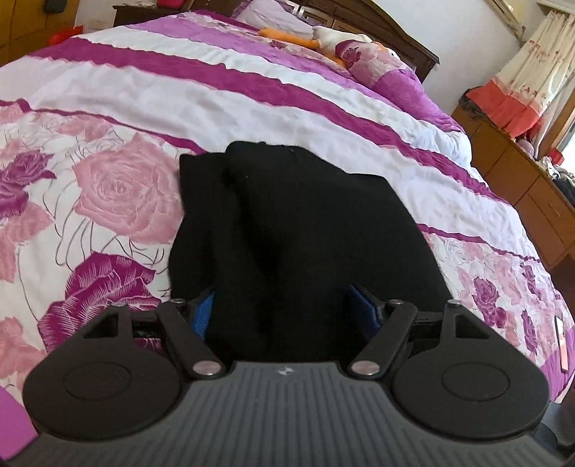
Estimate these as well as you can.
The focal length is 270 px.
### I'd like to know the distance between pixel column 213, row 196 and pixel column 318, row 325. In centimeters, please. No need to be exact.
13 cm

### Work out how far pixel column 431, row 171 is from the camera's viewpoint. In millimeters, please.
476 mm

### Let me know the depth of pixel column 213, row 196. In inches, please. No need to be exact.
8 in

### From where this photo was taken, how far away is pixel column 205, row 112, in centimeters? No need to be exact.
32 cm

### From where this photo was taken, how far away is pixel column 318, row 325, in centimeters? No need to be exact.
14 cm

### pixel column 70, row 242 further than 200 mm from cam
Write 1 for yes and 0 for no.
0

